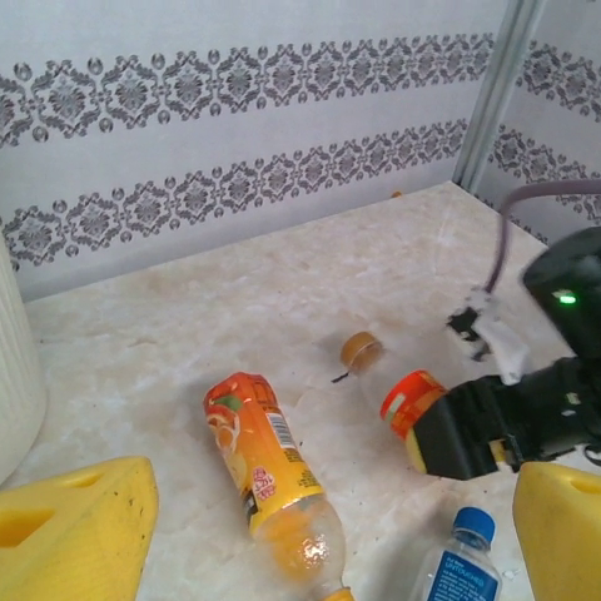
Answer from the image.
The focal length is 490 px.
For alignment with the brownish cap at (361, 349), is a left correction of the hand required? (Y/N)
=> N
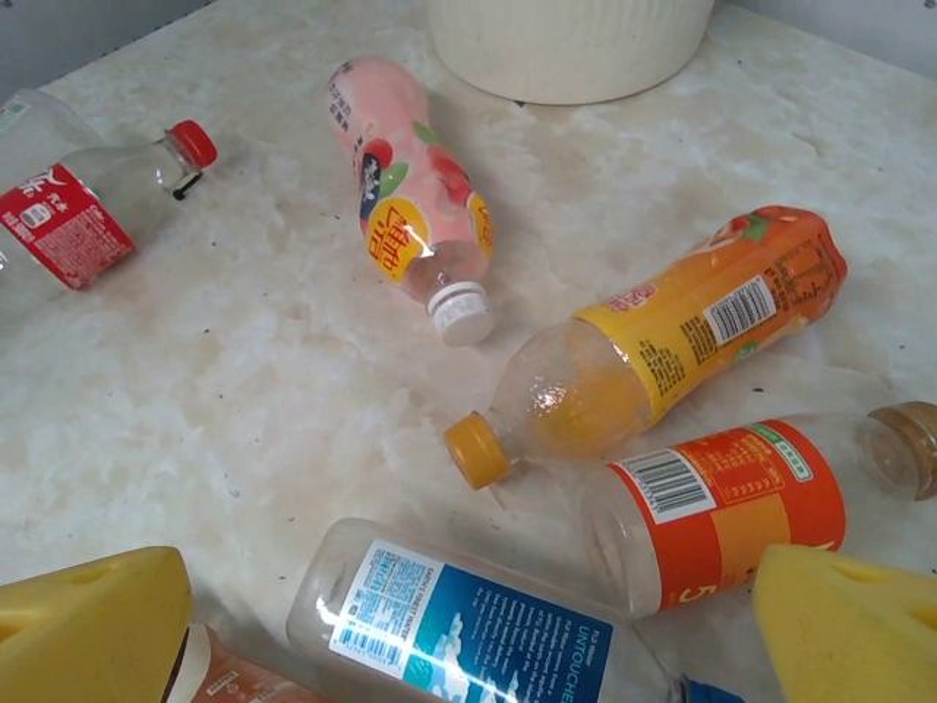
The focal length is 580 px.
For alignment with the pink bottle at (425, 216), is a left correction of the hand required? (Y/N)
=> Y
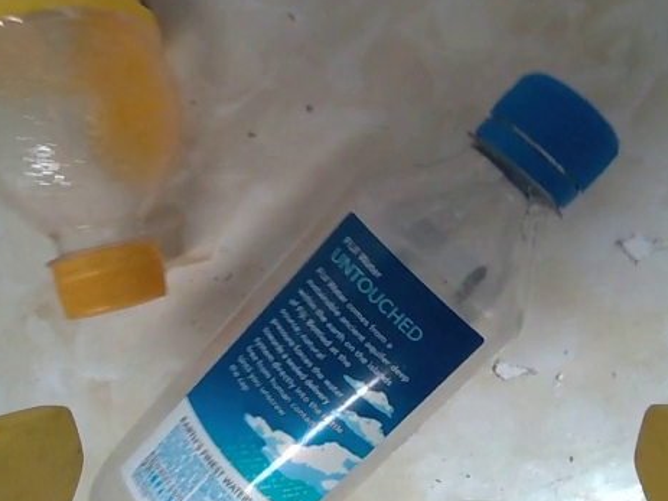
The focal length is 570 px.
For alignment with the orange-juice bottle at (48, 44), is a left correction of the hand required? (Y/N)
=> Y
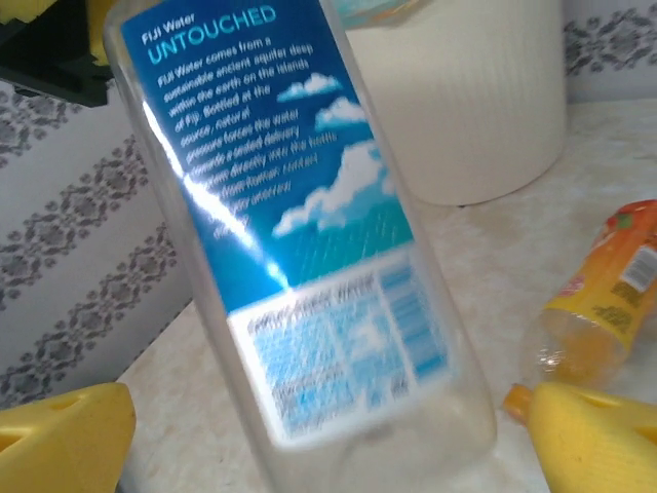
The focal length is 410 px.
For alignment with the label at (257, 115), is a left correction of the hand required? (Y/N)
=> Y
